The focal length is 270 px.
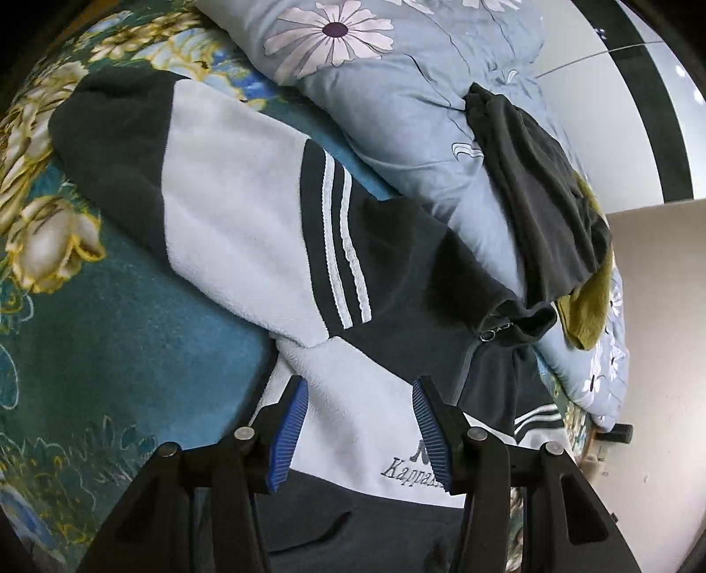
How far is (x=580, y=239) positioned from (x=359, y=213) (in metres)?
0.34

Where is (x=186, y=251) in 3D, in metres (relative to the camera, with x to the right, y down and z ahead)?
(-0.114, -0.037, 0.154)

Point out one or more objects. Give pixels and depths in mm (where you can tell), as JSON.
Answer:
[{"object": "light blue flowered quilt", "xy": [397, 110], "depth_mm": 210}, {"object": "teal floral blanket", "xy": [110, 331]}, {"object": "dark cuff", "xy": [105, 149]}, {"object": "dark grey garment", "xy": [542, 211], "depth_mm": 274}]

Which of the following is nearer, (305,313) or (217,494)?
(217,494)

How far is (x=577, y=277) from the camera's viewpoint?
0.31 metres

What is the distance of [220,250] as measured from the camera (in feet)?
0.54

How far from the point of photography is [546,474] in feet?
0.17

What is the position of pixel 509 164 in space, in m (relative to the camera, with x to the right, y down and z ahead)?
(0.189, -0.176, 0.264)

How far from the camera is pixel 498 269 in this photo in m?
0.30

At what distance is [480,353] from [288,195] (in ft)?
0.86

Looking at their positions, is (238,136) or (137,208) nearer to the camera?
(137,208)

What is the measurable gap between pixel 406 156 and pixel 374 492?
0.32 metres

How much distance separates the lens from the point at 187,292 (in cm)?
16.2

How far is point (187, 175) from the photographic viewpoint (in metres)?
0.16

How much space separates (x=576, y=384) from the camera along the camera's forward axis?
41.9 centimetres

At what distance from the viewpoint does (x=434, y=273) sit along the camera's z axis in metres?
0.25

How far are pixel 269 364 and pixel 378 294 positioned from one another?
0.323 ft
